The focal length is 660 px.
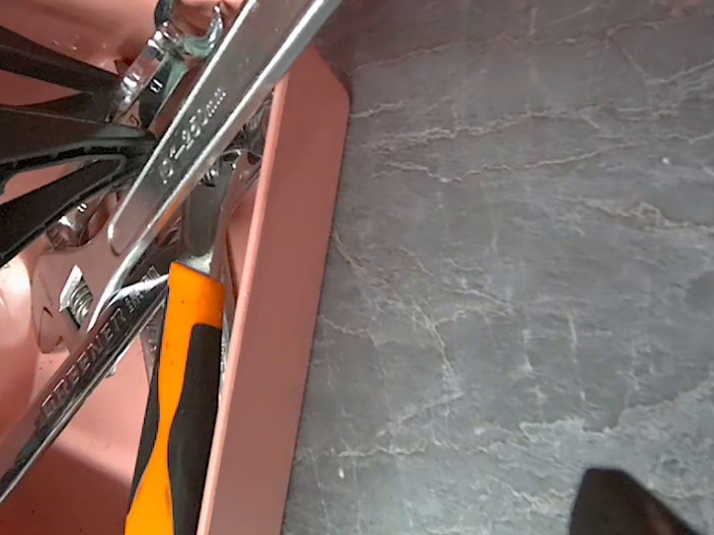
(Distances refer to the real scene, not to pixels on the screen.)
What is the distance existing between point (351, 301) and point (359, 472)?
6.0cm

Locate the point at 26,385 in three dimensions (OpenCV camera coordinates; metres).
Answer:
(-0.168, 0.055, 0.328)

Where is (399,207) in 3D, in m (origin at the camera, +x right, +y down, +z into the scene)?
(0.015, -0.024, 0.270)

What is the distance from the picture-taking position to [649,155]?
9.63 inches

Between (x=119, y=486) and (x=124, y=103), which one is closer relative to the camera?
(x=124, y=103)

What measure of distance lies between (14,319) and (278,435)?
150mm

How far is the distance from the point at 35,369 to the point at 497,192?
0.24 m

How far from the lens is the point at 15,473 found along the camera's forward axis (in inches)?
9.88

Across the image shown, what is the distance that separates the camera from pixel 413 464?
27.1 centimetres

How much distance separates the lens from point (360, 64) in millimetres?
274

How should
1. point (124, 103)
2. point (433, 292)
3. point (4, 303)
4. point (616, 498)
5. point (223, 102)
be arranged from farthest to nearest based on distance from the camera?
point (4, 303) > point (433, 292) > point (124, 103) > point (223, 102) > point (616, 498)

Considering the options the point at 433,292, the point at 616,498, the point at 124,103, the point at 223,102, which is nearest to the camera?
the point at 616,498

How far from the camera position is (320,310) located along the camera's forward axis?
0.920 ft

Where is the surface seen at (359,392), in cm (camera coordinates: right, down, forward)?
(-0.2, 4.3, 27.6)

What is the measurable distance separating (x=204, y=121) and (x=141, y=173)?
4.1 centimetres

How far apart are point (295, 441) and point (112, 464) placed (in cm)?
9.4

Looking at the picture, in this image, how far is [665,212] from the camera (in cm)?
24.4

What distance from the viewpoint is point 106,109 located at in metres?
0.25

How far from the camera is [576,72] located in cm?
25.0

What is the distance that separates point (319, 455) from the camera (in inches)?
11.13

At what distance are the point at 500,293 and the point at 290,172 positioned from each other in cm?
9.2

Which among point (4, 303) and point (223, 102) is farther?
point (4, 303)

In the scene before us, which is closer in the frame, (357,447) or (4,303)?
(357,447)
